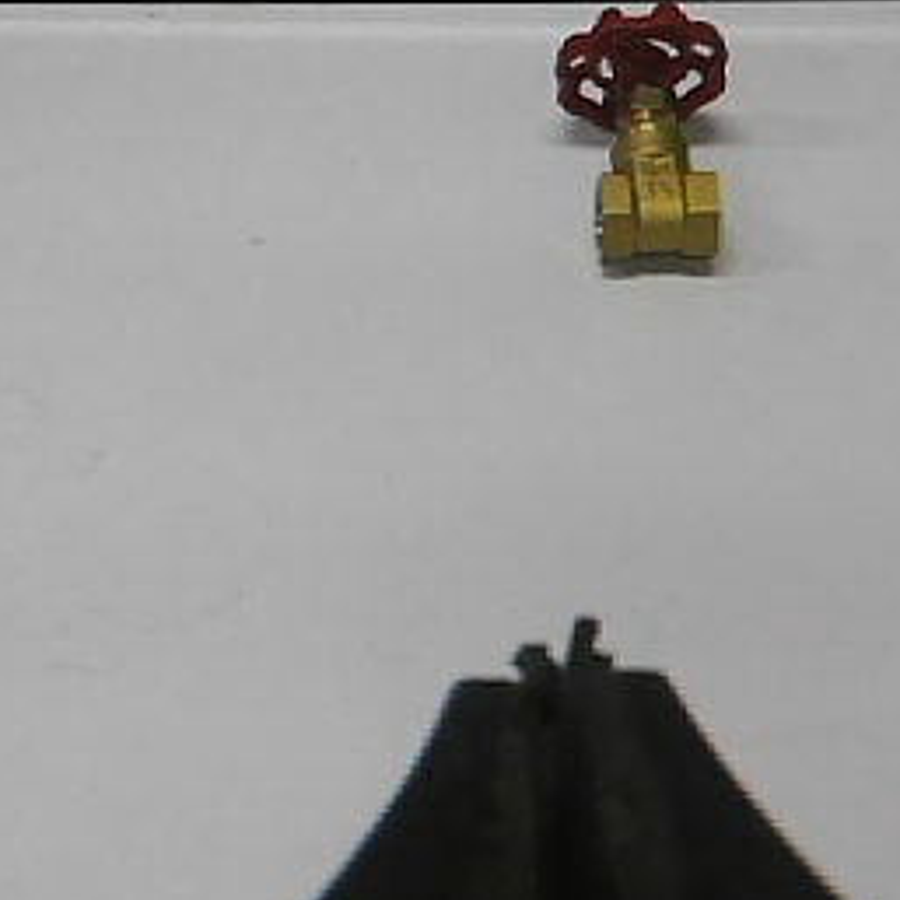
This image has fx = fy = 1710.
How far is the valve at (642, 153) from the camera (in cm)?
51.0
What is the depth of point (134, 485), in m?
0.432
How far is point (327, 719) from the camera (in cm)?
38.7
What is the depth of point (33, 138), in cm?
52.2
